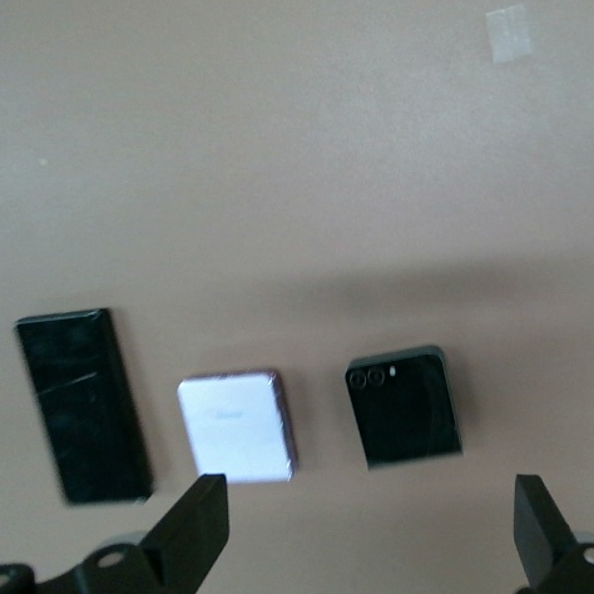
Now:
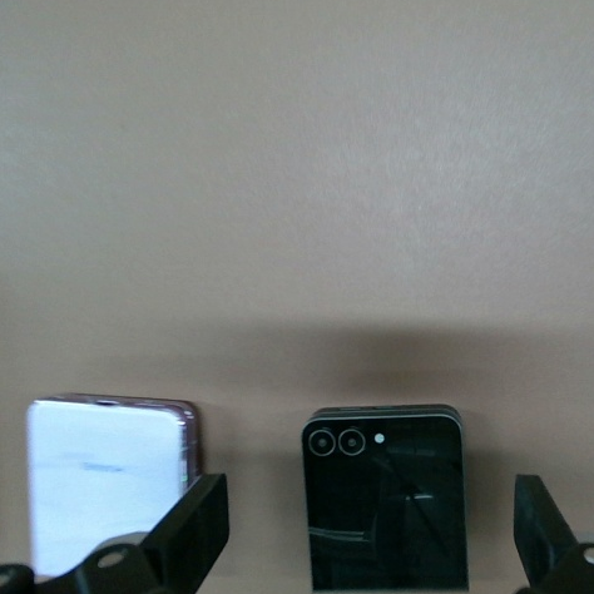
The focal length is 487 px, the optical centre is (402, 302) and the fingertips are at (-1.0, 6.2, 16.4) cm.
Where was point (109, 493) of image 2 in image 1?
[235, 430]
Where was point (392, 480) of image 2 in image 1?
[405, 396]
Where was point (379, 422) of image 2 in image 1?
[390, 363]
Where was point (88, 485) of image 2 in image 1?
[222, 427]
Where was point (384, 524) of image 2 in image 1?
[404, 422]
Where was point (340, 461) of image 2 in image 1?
[371, 390]
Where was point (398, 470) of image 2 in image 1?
[407, 390]
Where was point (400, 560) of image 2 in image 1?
[417, 442]
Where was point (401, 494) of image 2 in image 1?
[412, 404]
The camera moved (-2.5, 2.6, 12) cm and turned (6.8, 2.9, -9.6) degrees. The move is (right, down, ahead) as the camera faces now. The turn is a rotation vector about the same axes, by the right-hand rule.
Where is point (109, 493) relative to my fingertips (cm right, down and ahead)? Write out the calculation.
Same point in image 1: (235, 430)
Lens distortion: small
Corrected for the turn = (235, 430) rotated by (-6.8, -2.9, 9.6) degrees = (175, 463)
Shift in x = 175 − 109 = 66 px
Pixels from centre = 175 − 402 = -227 px
Depth = (focal length × move right − pixels from centre × move ahead) / shift = (487 × (-2.5) − (-227) × 12) / 66 = (-1217.5 − (-2724)) / 66 = 1506.5 / 66 = 22.8 cm
Right of the camera ≈ -13.9 cm
Down from the camera ≈ 9.0 cm
Offset = (right, down, depth) − fingertips = (-13.9, 9.0, 22.8) − (-1.0, 6.2, 16.4) = (-12.9, 2.8, 6.4) cm
Between the fingers? no
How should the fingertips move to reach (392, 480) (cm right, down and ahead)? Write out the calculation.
Same point in image 1: (405, 396)
Lens distortion: small
Corrected for the turn = (405, 396) rotated by (-6.8, -2.9, 9.6) degrees = (359, 455)
Shift in x = 359 − 392 = -33 px
Pixels from centre = 359 − 402 = -43 px
Depth = (focal length × move right − pixels from centre × move ahead) / shift = (487 × (-2.5) − (-43) × 12) / (-33) = (-1217.5 − (-516)) / (-33) = -701.5 / (-33) = 21.3 cm
Right of the camera = (x − centre x) × depth / focal length = (392 − 402) × 21.3 / 487 = -0.4 cm
Down from the camera = (y − centre y) × depth / focal length = (480 − 302) × 21.3 / 487 = 7.8 cm
Offset = (right, down, depth) − fingertips = (-0.4, 7.8, 21.3) − (-1.0, 6.2, 16.4) = (0.6, 1.6, 4.9) cm
Between the fingers? no
